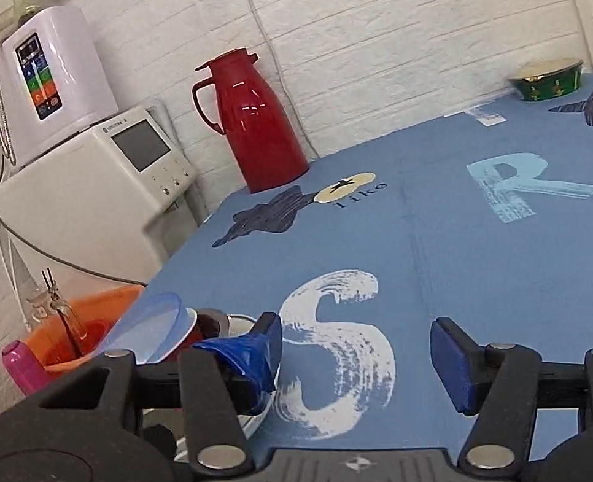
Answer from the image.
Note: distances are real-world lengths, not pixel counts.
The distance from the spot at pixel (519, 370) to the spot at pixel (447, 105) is 94 centimetres.
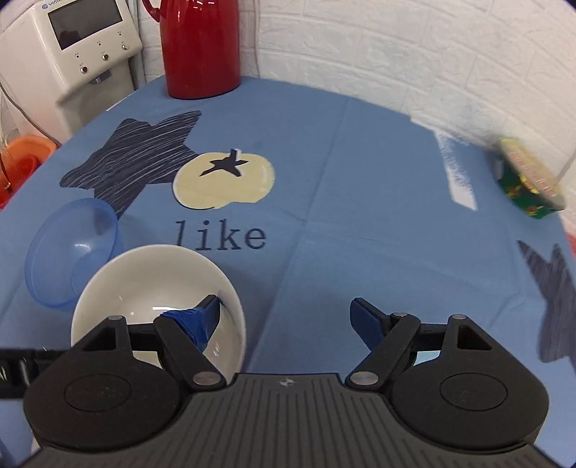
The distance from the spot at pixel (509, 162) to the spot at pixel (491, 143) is 12 centimetres.
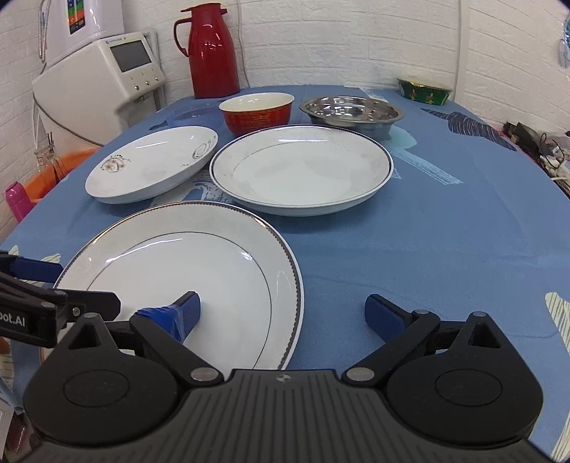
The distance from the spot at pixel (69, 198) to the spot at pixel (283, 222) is 33 centimetres.
